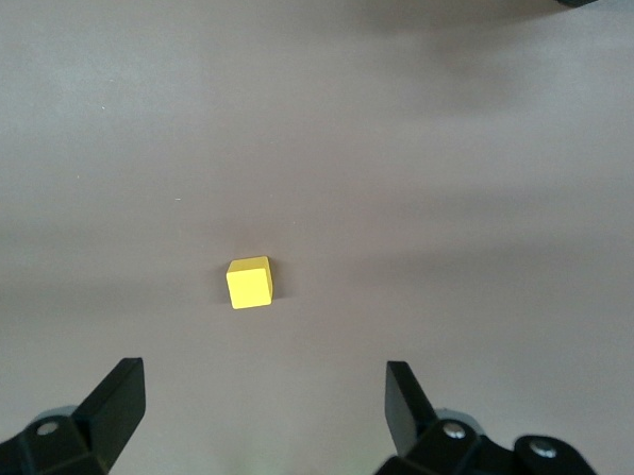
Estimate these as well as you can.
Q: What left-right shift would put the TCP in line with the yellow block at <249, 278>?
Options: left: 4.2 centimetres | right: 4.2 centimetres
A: left: 4.2 centimetres
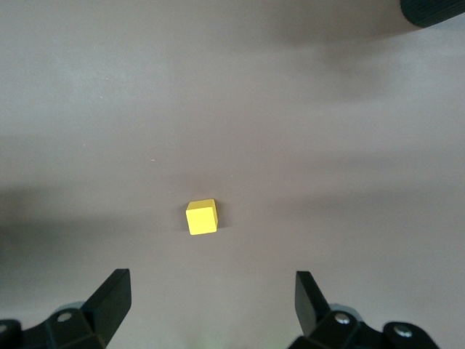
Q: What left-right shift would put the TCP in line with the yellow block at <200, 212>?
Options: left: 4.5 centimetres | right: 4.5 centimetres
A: left: 4.5 centimetres
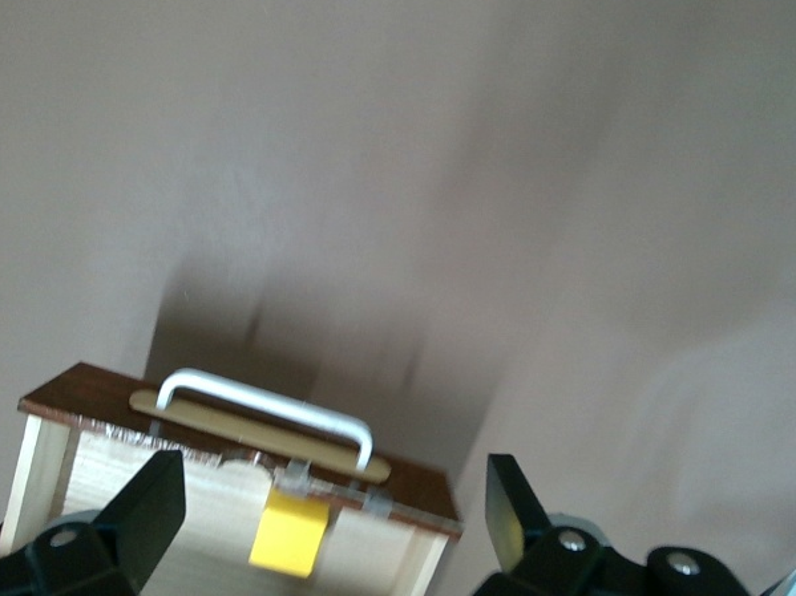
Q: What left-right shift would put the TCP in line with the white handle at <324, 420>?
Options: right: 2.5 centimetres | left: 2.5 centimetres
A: left: 2.5 centimetres
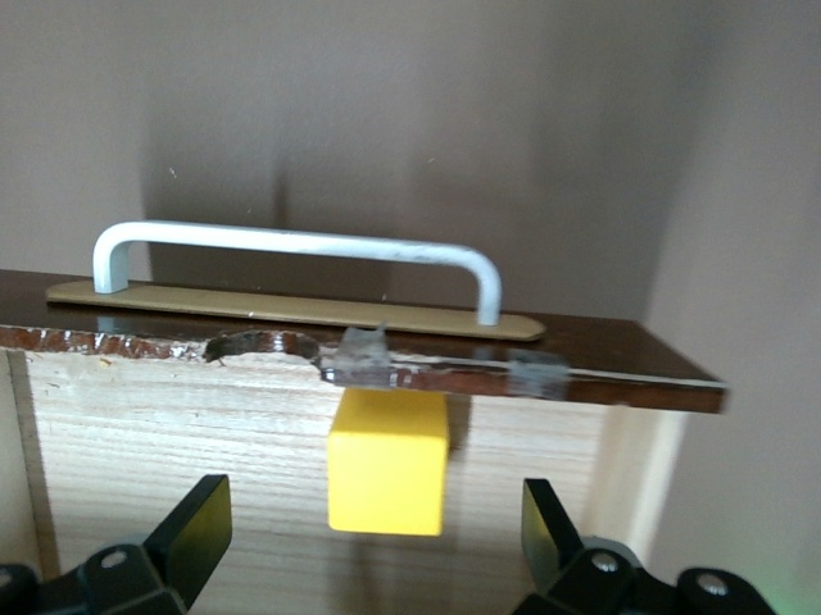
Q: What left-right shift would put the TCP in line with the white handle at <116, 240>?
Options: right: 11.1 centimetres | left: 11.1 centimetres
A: left: 11.1 centimetres
